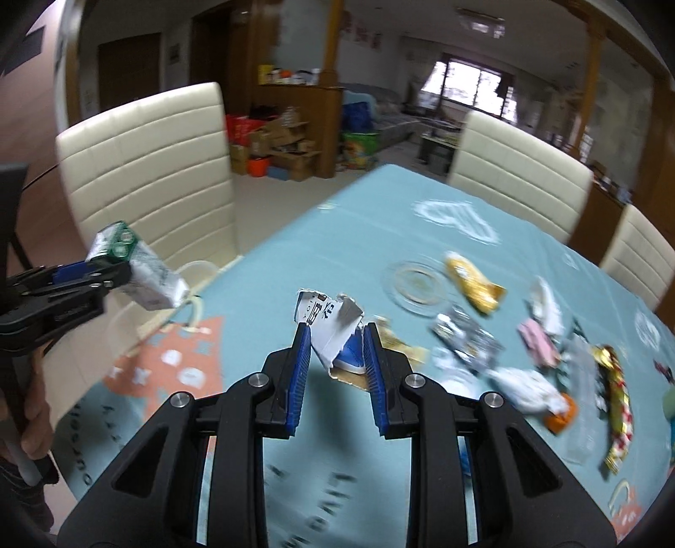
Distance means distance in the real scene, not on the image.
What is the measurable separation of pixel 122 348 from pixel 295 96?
229.8 centimetres

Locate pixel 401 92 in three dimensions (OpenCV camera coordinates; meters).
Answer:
(1.417, -3.879, 4.573)

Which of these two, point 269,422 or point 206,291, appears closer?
point 269,422

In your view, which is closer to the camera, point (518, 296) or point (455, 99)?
point (518, 296)

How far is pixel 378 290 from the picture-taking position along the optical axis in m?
0.276

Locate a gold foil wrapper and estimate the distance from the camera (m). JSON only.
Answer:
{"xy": [475, 283], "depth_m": 0.271}

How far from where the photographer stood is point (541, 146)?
45.3cm

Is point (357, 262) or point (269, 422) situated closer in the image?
point (269, 422)

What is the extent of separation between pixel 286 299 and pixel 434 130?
4.396 m

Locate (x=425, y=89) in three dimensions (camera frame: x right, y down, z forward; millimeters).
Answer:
(1898, -3885, 4371)

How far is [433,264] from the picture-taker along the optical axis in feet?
1.048

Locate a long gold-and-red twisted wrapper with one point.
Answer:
(616,405)

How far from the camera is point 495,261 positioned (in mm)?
342

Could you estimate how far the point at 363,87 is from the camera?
349.0 centimetres

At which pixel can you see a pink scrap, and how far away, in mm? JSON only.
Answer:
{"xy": [538, 342], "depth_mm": 214}

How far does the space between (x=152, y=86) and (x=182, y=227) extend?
12.649 feet

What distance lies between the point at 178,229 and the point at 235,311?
1.374 ft

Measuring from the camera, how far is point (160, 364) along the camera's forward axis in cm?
17.9

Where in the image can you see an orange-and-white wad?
[544, 401]

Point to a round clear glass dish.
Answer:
(416, 287)

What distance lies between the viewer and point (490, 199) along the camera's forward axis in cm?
59.0

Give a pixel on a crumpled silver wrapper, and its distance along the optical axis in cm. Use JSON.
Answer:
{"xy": [468, 337], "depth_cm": 23.2}

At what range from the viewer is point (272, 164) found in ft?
7.186
